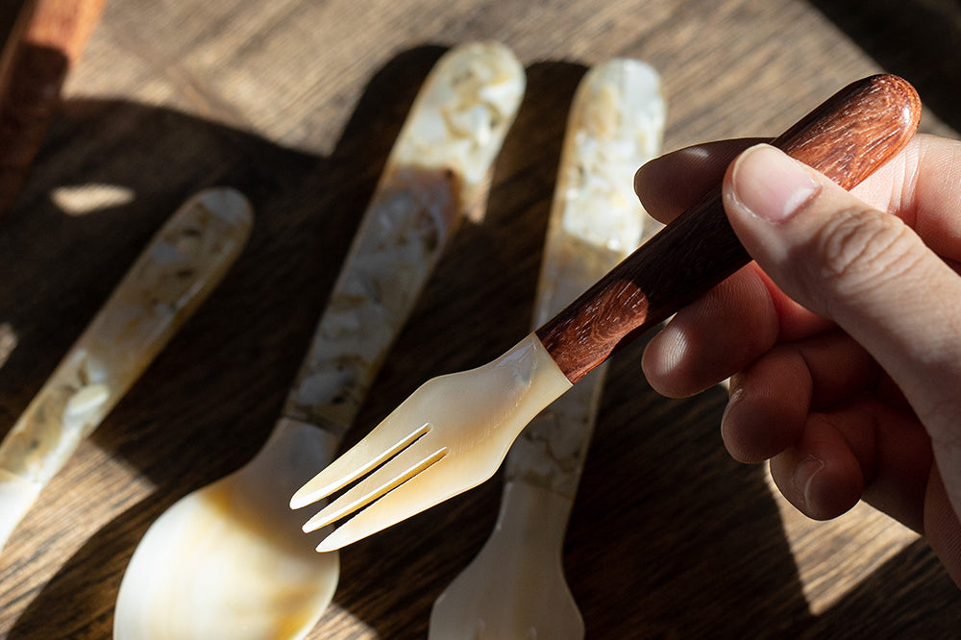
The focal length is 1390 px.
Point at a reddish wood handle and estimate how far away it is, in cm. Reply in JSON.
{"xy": [709, 231], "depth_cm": 25.8}
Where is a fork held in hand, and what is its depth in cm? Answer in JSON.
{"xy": [581, 334], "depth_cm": 25.6}
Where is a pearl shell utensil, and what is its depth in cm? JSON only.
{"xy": [540, 480], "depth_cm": 30.2}
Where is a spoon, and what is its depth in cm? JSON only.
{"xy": [247, 522], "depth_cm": 29.9}
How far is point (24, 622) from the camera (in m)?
0.29
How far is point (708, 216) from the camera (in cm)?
25.8
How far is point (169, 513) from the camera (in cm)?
29.8
